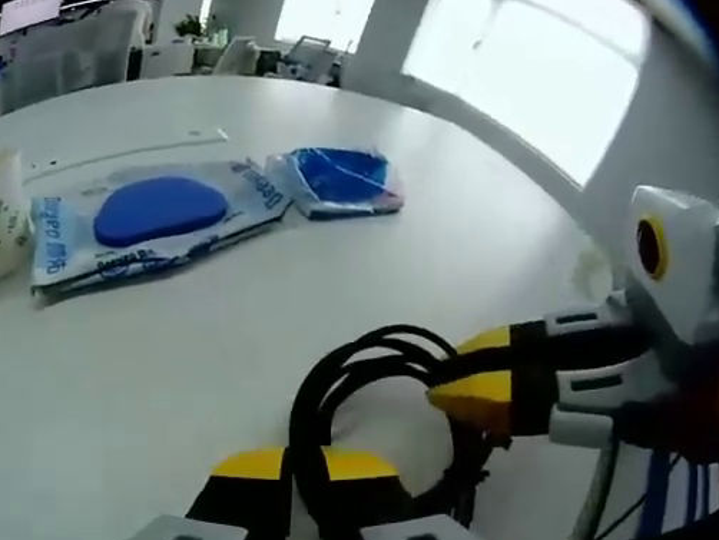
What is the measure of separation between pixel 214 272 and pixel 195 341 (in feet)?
0.182

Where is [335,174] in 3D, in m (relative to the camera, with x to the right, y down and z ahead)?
(-0.022, -0.098, 0.300)

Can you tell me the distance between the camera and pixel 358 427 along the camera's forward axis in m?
0.154

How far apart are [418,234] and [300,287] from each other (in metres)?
0.151

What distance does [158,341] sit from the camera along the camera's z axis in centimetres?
14.6

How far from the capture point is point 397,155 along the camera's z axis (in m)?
0.463

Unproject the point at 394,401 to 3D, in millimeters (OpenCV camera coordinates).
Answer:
(23, 80, 173)

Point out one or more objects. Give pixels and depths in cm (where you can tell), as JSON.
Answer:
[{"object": "coiled black cable", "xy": [367, 388]}, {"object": "wide blue-and-white packet", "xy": [152, 214], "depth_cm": 19.4}, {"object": "white table", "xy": [131, 371], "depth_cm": 12.7}, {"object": "smaller blue packet", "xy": [334, 178], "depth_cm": 29.9}]

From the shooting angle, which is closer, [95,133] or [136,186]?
[136,186]

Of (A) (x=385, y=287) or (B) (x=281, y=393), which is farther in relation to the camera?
(A) (x=385, y=287)

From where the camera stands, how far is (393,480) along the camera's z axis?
74 mm

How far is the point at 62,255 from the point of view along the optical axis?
0.451 ft

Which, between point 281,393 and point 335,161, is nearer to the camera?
point 281,393

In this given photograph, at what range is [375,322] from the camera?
0.210 meters

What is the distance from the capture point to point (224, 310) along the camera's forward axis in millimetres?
176

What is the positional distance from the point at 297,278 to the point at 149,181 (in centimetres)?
17.3

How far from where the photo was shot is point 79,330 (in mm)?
127

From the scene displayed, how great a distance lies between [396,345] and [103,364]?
0.170 m
